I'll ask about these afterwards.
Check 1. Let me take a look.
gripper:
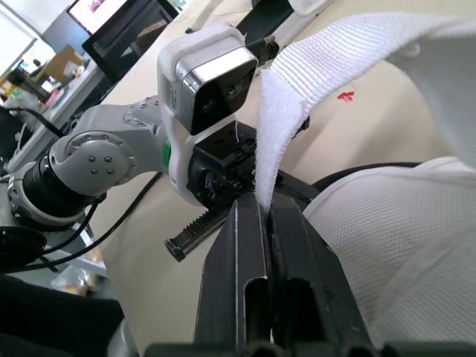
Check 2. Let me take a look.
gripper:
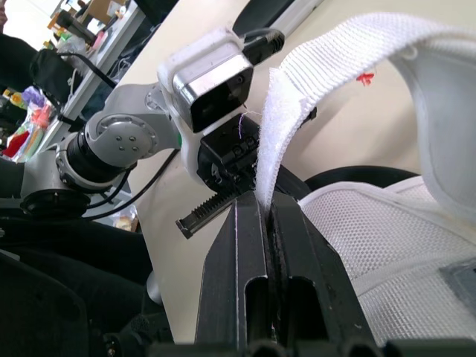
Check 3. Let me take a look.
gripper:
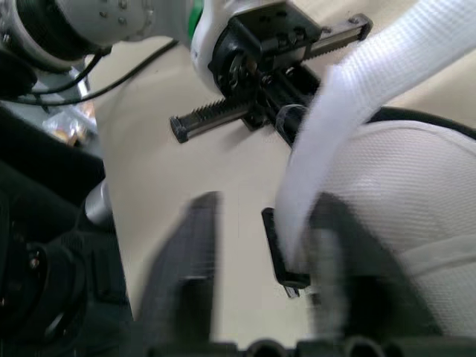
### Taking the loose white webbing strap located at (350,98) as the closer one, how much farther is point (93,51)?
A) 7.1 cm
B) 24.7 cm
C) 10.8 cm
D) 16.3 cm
D) 16.3 cm

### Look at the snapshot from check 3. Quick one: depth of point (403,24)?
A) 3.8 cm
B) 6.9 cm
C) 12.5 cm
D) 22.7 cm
B) 6.9 cm

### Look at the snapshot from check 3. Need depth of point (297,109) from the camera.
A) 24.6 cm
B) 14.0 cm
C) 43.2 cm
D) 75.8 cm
B) 14.0 cm

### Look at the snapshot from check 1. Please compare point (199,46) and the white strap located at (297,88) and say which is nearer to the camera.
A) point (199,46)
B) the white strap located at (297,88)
B) the white strap located at (297,88)

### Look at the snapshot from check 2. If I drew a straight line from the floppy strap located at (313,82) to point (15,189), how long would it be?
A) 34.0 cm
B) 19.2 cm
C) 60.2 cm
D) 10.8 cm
A) 34.0 cm

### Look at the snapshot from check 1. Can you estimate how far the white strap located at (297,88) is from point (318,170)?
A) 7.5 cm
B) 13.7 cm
B) 13.7 cm

